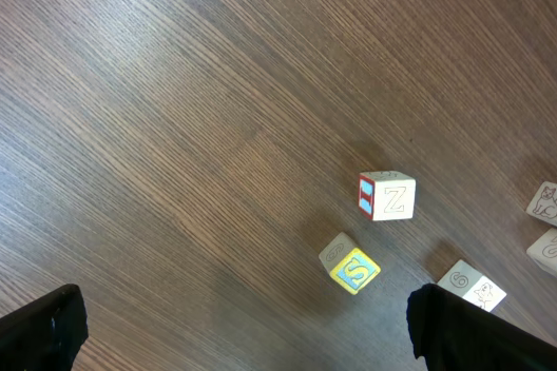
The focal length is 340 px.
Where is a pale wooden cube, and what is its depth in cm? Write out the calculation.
Pixel: (386, 193)
Endpoints: (359, 196), (414, 196)
Span in pixels = 414 − 359 = 55 px
True span ≈ 3.8 cm
Depth = focal length × true span / span in pixels = 340 × 3.8 / 55 = 23.5 cm
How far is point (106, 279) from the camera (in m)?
0.273
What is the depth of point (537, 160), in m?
0.279
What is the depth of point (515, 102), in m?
0.266
